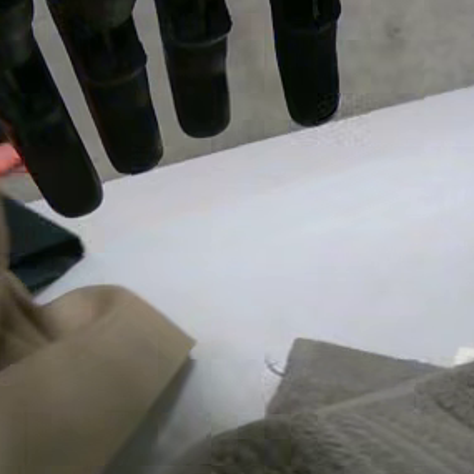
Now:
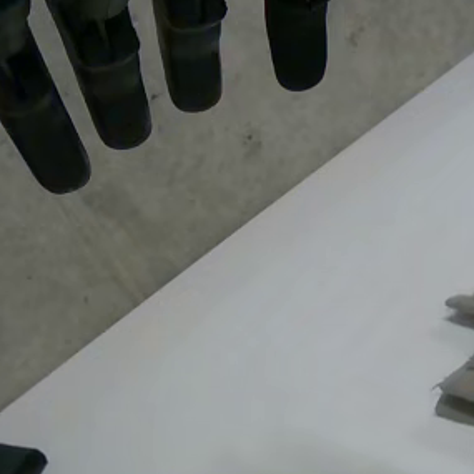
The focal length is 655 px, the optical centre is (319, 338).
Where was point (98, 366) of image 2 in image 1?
[161, 191]
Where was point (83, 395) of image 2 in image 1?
[139, 211]
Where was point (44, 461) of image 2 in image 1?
[80, 254]
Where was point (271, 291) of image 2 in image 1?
[375, 181]
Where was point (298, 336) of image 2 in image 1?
[401, 228]
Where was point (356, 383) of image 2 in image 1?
[465, 290]
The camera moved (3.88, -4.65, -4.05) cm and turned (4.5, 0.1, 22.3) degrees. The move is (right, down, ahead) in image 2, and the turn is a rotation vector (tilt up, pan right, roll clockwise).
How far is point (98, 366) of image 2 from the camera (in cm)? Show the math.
Same point in image 1: (161, 191)
Lens distortion: small
Without the rotation = (161, 191) rotated by (-4.5, -0.1, -22.3) degrees = (128, 313)
Parallax in y = 313 − 366 = -53 px
Pixels from centre = 313 − 338 = -25 px
Depth = (focal length × move down − pixels from centre × move ahead) ÷ parallax = (655 × (-4.65) − (-25) × (-4.05)) ÷ (-53) = (-3045.75 − 101.25) ÷ (-53) = -3147 ÷ (-53) = 59.4 cm
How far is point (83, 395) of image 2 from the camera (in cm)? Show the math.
Same point in image 1: (139, 211)
Lens distortion: small
Without the rotation = (139, 211) rotated by (-4.5, -0.1, -22.3) degrees = (115, 339)
Parallax in y = 339 − 395 = -56 px
Pixels from centre = 339 − 338 = 1 px
Depth = (focal length × move down − pixels from centre × move ahead) ÷ parallax = (655 × (-4.65) − 1 × (-4.05)) ÷ (-56) = (-3045.75 − (-4.05)) ÷ (-56) = -3041.7 ÷ (-56) = 54.3 cm
